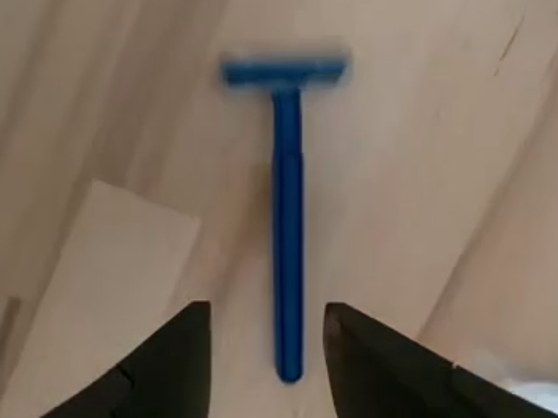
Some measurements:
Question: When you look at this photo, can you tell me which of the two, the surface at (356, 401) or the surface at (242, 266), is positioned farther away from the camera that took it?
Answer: The surface at (242, 266).

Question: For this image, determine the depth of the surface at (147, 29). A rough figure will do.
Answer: 17 centimeters.

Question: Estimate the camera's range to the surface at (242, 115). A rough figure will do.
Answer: 18 centimeters.

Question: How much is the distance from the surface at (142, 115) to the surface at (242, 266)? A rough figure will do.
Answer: 6 centimeters.

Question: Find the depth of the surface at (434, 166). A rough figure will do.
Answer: 19 centimeters.

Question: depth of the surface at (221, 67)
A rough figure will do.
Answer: 17 centimeters.

